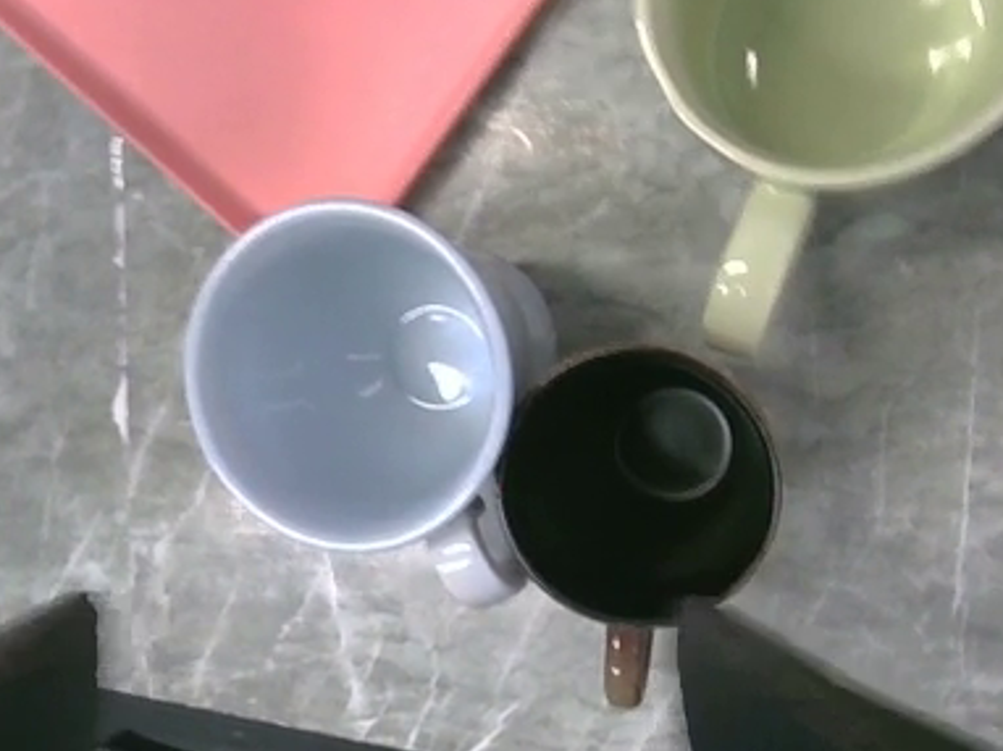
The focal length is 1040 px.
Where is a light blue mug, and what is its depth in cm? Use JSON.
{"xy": [361, 353], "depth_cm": 31.1}
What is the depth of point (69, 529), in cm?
40.8
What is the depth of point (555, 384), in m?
0.25
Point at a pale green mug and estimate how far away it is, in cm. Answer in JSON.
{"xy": [844, 24], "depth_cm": 27.9}
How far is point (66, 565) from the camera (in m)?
0.41
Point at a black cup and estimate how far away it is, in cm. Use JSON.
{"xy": [641, 487], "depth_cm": 31.9}
